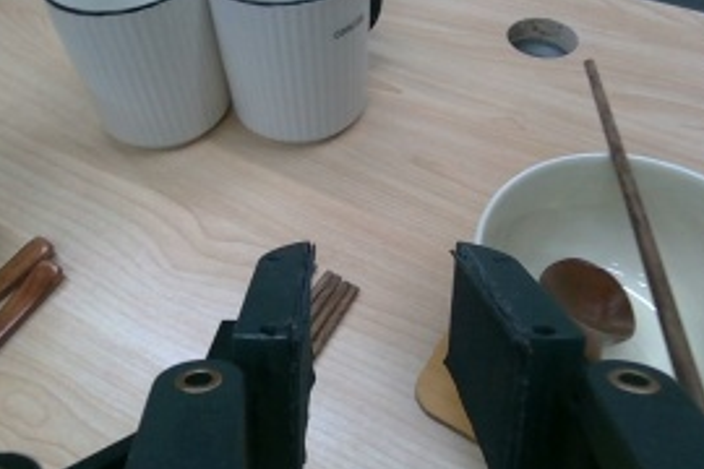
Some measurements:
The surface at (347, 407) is 0 mm above the table.
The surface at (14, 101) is 0 mm above the table.
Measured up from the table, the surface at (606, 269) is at 19 mm.
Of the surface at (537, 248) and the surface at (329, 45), the surface at (537, 248) is lower.
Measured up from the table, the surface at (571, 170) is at 65 mm.
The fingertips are 147 mm off the table.
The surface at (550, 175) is 65 mm above the table.
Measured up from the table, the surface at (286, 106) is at 34 mm.
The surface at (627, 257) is 25 mm above the table.
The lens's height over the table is 242 mm.
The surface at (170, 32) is 78 mm above the table.
